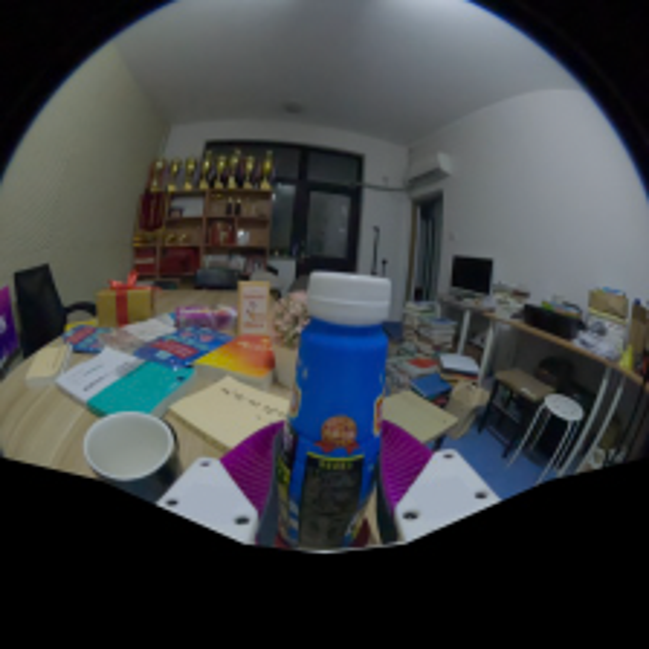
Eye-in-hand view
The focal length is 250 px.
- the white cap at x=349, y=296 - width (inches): 0.7
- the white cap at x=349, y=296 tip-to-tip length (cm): 3.2
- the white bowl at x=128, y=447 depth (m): 0.129
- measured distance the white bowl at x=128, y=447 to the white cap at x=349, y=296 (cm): 19.6
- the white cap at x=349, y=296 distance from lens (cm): 9.4
